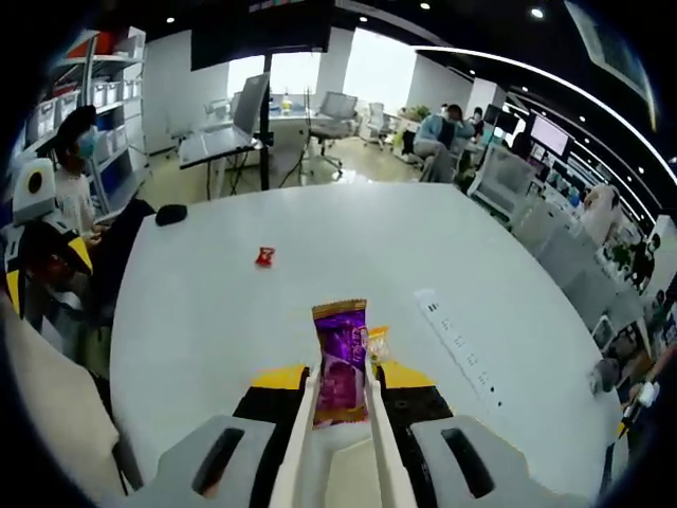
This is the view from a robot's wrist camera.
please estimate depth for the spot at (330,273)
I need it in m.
Its depth is about 0.41 m.
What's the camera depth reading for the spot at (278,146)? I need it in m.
The camera is 2.11 m from the spot at (278,146).
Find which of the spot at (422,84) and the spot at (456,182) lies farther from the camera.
I think the spot at (422,84).
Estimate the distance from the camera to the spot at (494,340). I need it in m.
It's 0.35 m away.
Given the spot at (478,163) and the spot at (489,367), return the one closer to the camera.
Pretty sure it's the spot at (489,367).
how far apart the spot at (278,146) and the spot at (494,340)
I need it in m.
That's roughly 2.44 m.
